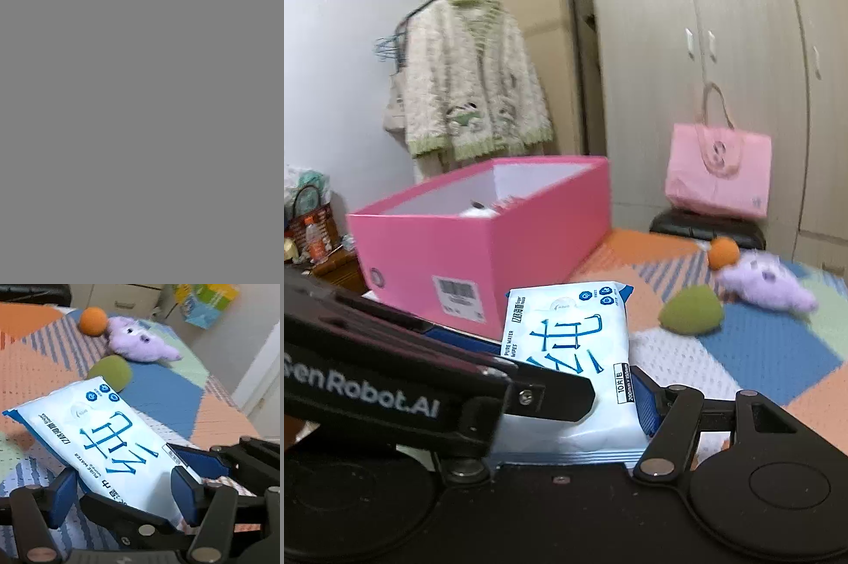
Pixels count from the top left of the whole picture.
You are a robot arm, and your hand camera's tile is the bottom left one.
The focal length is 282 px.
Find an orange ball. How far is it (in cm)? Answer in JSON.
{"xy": [93, 322], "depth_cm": 38.3}
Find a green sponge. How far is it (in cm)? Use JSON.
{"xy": [111, 372], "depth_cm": 29.7}
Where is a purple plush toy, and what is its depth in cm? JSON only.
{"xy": [141, 342], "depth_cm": 36.0}
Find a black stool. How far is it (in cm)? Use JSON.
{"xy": [29, 287], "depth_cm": 81.1}
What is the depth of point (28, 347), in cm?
33.0
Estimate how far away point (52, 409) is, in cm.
17.3
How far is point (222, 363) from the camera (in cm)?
93.5
